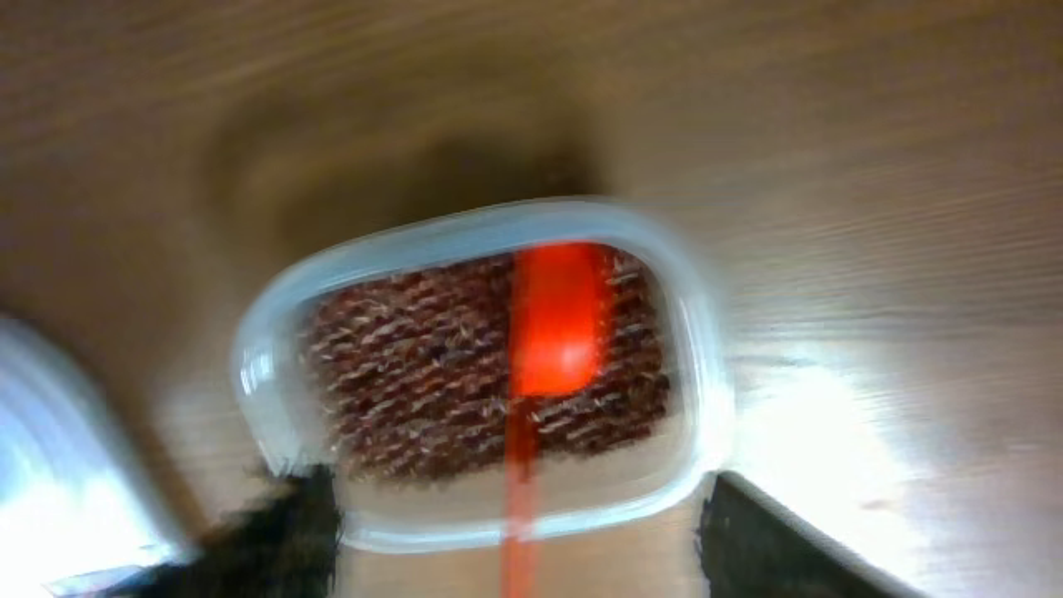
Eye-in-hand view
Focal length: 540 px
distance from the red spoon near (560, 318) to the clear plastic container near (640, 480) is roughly 0.067 meters
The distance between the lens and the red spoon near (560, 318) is 0.190 meters.
